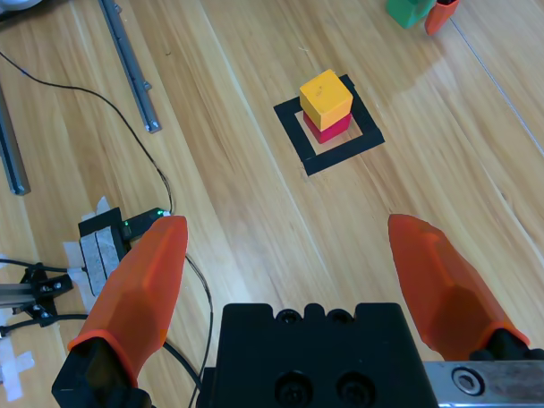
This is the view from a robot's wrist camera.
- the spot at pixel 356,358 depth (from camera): 7 centimetres
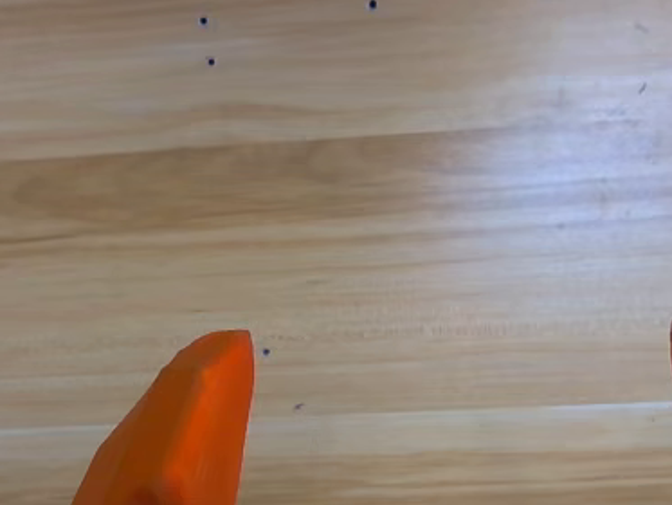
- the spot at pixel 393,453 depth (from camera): 36 centimetres
